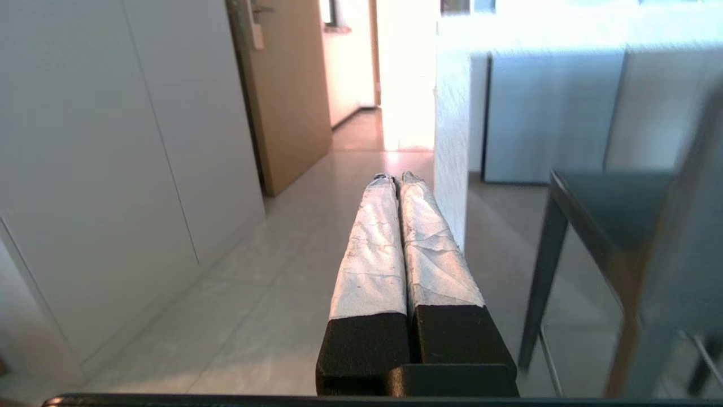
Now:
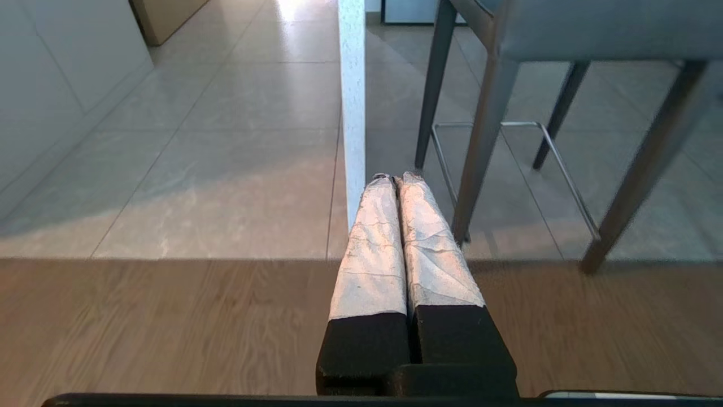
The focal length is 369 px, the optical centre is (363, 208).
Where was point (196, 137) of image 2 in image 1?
[286, 296]
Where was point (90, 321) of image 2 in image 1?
out of view
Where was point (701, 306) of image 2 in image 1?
out of view
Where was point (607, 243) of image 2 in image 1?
out of view
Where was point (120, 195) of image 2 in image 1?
[202, 356]
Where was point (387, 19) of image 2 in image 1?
[487, 177]
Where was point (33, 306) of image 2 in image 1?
out of view
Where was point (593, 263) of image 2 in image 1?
out of view
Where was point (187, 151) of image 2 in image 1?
[274, 312]
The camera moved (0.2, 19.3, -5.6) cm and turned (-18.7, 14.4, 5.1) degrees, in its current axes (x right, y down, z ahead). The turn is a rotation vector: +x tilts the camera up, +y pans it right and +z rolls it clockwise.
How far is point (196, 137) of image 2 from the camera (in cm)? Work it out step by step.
Match in image 1: (286, 296)
Lens distortion: small
Corrected for the turn = (286, 296) rotated by (18.7, -14.4, -5.1) degrees = (188, 187)
Parallax in y = 187 - 137 = 50 px
Pixels from centre = 187 - 208 = -21 px
Depth = (focal length * move down - pixels from centre * move ahead) / parallax = (369 * 19.3 - (-21) * (-5.6)) / 50 = (7121.7 - 117.6) / 50 = 7004.1 / 50 = 140.1 cm
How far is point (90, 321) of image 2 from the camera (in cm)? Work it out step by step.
Match in image 1: out of view, so can't triangulate
Depth ≈ 83.6 cm
